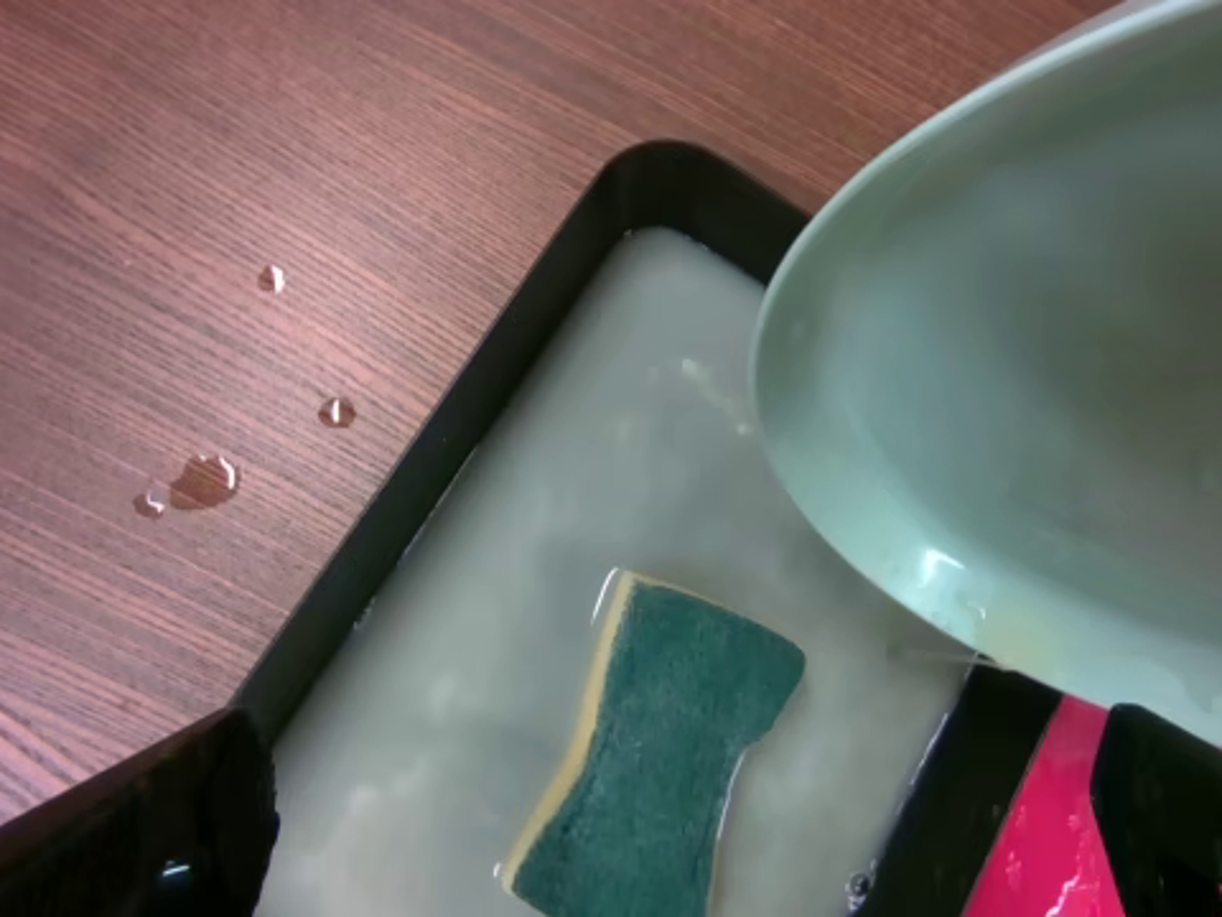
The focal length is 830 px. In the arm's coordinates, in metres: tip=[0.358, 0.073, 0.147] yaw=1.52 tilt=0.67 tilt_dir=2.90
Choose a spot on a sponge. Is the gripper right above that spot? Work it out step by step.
Sponge: pixel (696, 673)
Going straight down, the gripper lands at: (605, 681)
Error right in the image ≈ 0.024 m
Error up in the image ≈ 0.002 m
Image right, in the arm's axes = (cos(yaw), sin(yaw)) = (cos(1.52), sin(1.52)) = (0.051, 0.999)
Image up, in the arm's axes = (-sin(yaw), cos(yaw)) = (-0.999, 0.051)
Move = error right × image right + error up × image up = 0.024 × (0.051, 0.999) + 0.002 × (-0.999, 0.051) = (-0.001, 0.024) m
Target = tip + move = (0.358, 0.073) + (-0.001, 0.024) = (0.357, 0.097) m
Length of the move = √((-0.001)² + 0.024²) = 0.024 m
Lined up (within 0.02 m)? 0.024 ≥ 0.02, so no
